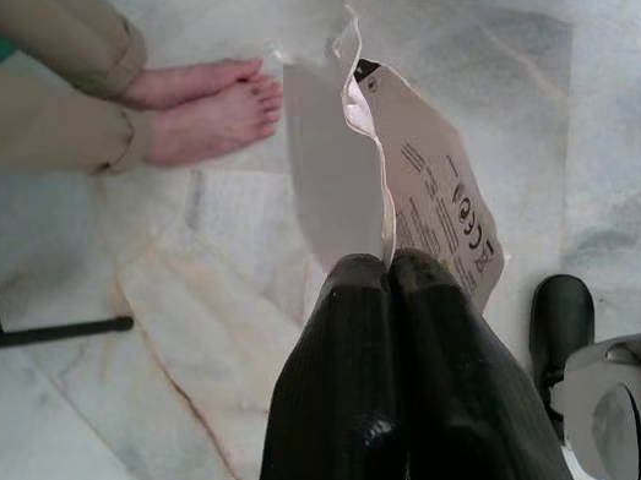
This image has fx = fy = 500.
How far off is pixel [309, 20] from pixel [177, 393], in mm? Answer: 630
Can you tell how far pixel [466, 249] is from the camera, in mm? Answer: 147
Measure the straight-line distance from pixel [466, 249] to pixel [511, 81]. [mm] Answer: 629
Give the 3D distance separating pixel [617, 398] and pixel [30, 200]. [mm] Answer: 973
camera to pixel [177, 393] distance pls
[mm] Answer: 803
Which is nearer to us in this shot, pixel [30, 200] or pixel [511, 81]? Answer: pixel [511, 81]
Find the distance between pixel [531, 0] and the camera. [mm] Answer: 695
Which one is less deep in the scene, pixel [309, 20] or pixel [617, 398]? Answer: pixel [617, 398]
